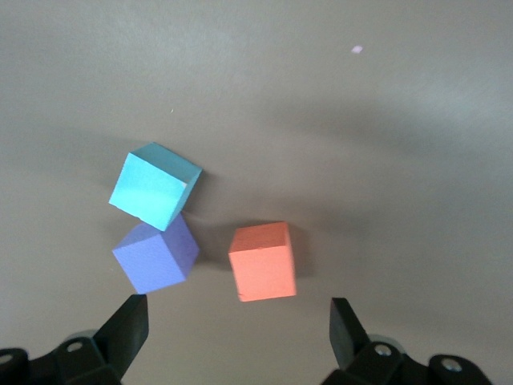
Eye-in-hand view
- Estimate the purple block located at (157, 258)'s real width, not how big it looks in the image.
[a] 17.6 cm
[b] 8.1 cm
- b
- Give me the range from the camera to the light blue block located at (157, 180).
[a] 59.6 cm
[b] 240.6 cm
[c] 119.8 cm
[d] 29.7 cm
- d
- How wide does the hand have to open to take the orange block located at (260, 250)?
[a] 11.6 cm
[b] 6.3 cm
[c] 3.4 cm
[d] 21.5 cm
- b
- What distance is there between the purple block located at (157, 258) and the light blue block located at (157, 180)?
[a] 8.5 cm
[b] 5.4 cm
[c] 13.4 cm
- a
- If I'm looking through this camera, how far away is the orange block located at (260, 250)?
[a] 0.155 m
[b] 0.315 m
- b
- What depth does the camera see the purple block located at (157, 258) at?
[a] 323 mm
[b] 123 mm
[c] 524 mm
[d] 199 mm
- a
